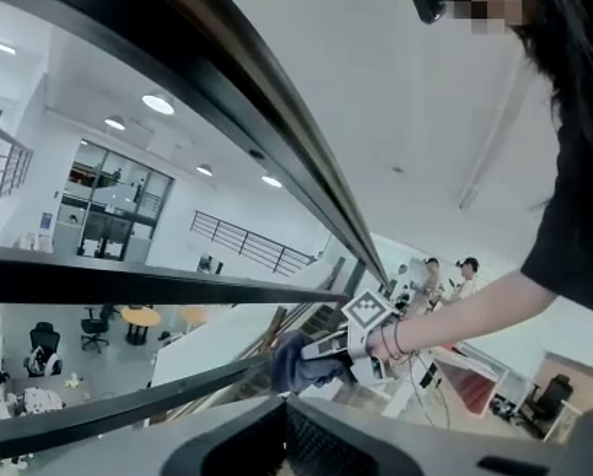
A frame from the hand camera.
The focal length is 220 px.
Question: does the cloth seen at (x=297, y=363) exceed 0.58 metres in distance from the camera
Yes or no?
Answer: no

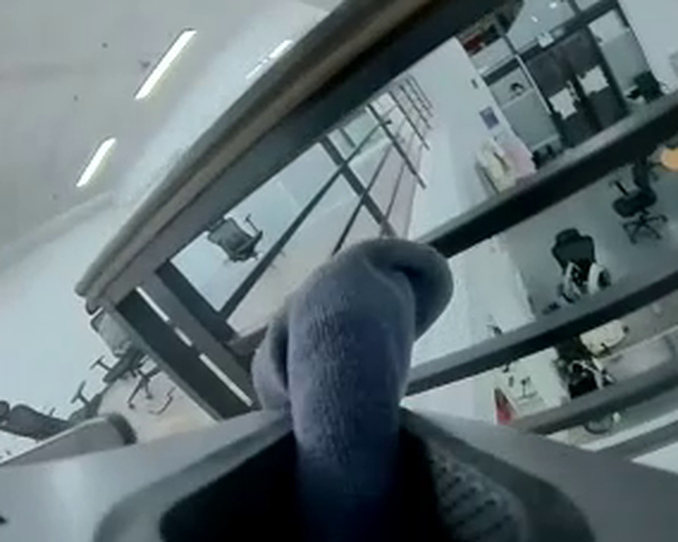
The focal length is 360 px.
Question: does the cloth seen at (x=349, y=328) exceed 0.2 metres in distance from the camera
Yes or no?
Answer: no

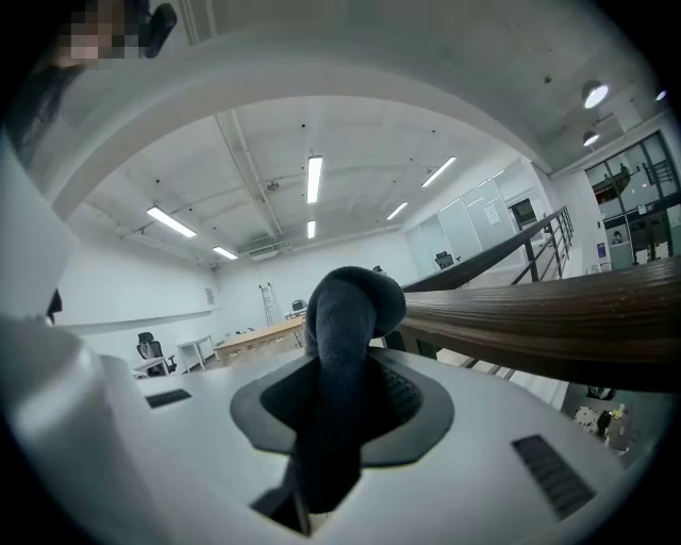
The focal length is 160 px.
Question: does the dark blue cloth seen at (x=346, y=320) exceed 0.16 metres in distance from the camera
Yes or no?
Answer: no

